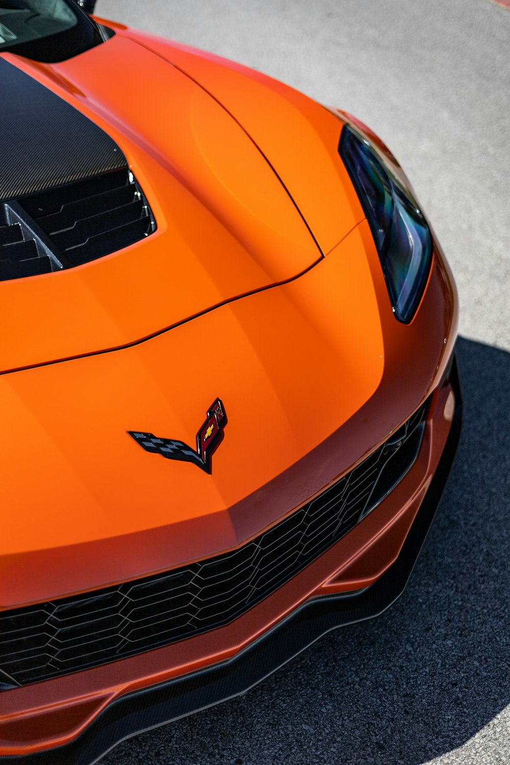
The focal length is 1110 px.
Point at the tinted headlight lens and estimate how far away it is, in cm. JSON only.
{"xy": [390, 223], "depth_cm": 218.1}
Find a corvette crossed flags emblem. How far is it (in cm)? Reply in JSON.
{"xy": [183, 449], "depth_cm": 175.2}
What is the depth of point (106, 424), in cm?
176.2
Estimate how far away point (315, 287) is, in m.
2.04
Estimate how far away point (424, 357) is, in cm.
200.4
